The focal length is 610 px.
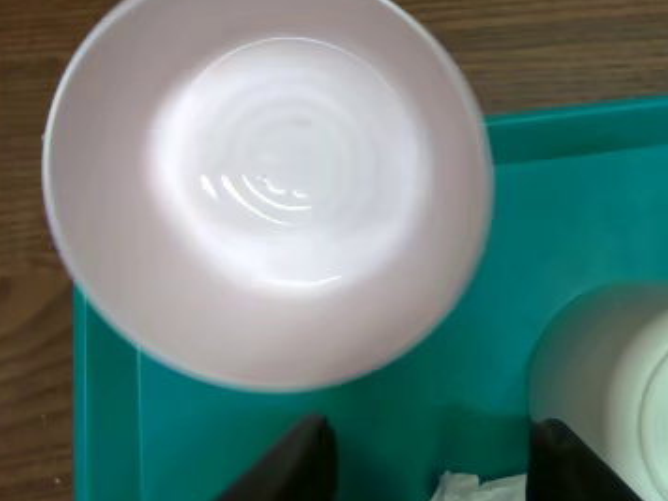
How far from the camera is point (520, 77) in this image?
22.2cm

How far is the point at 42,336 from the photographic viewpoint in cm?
25.6

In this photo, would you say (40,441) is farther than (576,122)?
Yes

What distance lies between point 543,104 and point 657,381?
0.130 metres

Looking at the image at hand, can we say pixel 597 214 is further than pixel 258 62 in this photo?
Yes

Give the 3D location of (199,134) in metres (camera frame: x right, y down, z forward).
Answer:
(-0.028, -0.025, 0.138)

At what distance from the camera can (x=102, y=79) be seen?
0.437 ft

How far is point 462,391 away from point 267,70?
13.0 cm

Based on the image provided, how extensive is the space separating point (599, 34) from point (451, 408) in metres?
0.150

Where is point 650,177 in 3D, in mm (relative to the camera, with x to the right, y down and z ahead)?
(113, -26, 202)

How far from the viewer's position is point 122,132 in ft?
0.449

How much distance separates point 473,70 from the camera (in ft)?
0.743

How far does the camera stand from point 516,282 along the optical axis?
210 millimetres

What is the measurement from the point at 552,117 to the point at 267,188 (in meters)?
0.111

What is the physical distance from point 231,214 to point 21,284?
15.6cm

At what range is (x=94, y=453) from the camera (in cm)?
22.6

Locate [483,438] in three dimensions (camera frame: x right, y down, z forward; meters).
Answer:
(0.051, 0.065, 0.207)

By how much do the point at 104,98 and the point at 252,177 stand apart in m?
0.034

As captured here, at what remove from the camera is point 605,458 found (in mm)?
123

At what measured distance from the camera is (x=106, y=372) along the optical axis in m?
0.233

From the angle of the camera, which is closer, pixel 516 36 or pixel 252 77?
pixel 252 77

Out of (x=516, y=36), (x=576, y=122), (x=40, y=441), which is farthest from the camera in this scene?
(x=40, y=441)

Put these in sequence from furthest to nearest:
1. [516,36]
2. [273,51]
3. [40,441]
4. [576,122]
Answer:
[40,441] > [516,36] > [576,122] > [273,51]
